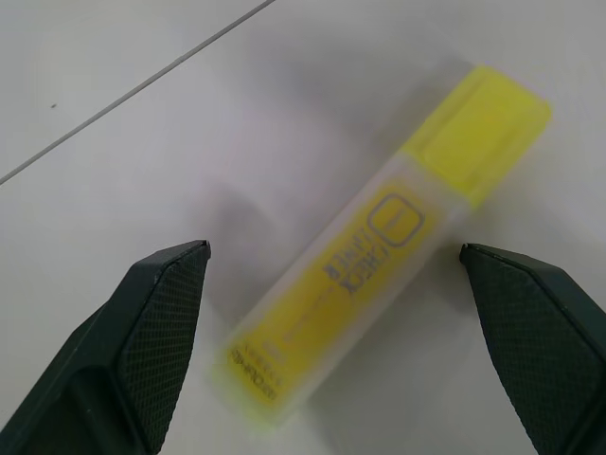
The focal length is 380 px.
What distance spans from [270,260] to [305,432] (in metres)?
0.047

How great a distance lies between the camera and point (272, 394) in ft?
0.289

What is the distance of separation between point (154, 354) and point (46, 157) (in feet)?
0.365

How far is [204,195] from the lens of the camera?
4.72 inches

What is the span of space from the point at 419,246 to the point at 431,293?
0.58 inches

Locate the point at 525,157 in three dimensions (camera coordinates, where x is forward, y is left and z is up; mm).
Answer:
(101, -62, 19)

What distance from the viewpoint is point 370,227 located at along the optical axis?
0.093m

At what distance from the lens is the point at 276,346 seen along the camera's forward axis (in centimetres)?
9.0

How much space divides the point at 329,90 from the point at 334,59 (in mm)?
11

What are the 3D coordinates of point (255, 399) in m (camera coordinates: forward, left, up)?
(0.089, 0.010, -0.041)

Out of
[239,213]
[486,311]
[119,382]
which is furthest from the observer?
[239,213]

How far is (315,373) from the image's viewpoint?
0.088 metres

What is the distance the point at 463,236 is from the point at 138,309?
0.263 ft

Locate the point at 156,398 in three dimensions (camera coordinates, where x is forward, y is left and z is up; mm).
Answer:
(66, 25, -30)

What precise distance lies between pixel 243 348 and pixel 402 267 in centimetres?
4.4

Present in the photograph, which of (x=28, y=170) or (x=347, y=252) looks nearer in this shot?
(x=347, y=252)

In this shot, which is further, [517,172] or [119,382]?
[517,172]

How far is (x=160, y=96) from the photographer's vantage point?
0.133m

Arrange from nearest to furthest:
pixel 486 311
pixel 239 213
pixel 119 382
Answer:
pixel 119 382 → pixel 486 311 → pixel 239 213

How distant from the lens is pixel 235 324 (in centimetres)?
10.8

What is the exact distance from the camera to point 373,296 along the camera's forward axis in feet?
0.295

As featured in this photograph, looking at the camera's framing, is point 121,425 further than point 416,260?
No

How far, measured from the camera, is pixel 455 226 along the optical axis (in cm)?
10.0
